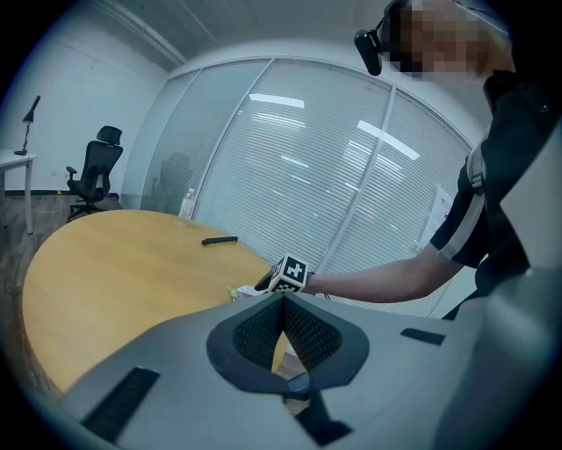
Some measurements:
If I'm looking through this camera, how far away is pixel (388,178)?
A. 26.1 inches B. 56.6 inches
A
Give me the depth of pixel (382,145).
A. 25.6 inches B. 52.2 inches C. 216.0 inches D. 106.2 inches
A
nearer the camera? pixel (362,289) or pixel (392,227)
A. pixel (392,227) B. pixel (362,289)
B
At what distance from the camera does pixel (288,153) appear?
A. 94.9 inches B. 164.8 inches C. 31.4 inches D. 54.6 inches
C
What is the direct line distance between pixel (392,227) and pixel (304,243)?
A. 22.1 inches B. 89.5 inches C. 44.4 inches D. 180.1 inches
A
